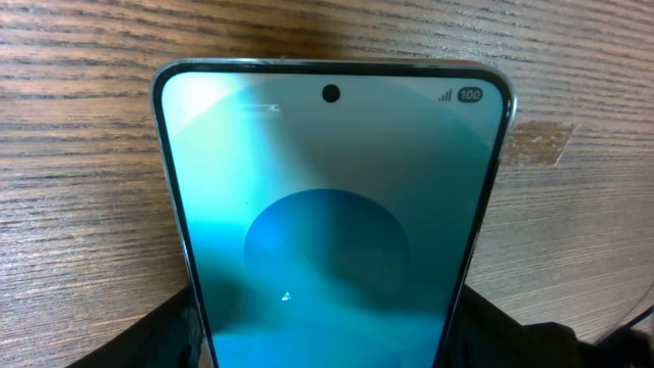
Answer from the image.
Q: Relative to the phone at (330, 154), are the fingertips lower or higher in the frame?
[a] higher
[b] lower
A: [b]
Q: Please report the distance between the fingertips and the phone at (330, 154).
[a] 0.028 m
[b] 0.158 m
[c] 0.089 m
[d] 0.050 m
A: [d]
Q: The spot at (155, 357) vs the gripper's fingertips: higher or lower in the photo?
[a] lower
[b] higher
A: [a]
